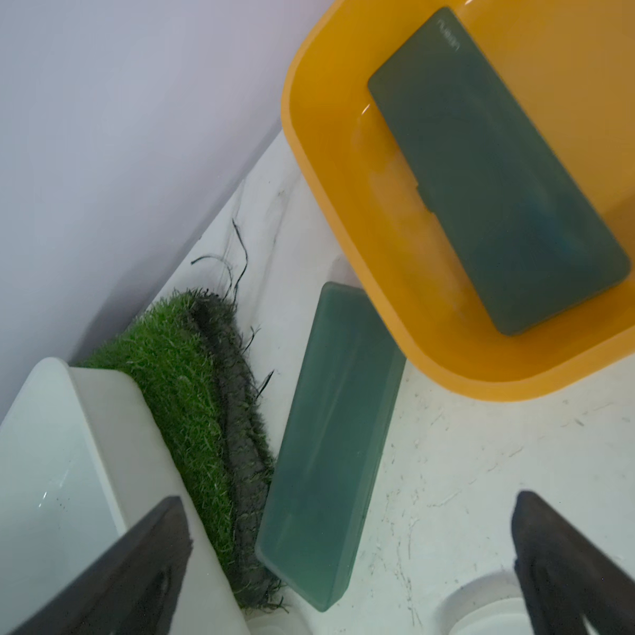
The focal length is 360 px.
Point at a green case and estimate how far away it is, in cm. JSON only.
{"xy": [539, 252], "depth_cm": 18.7}
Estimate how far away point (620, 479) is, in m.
0.184
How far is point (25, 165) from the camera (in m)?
0.278
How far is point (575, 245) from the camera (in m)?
0.179
